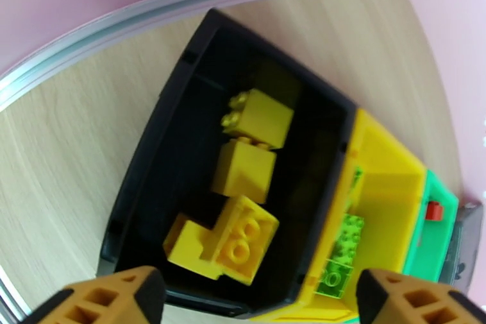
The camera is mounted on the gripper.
Going from the yellow container located at [387, 194] to the green container located at [431, 235] in camera left/right, up/down and forward/back terms: 98 millimeters to the right, 68 millimeters down and 35 millimeters forward.
Which way the green container located at [431, 235] moves to reach the yellow lego located at [243, 233], left or right in the image: left.
Pushing the yellow lego located at [243, 233] to the green container located at [431, 235] moves it, in depth from the camera, farther
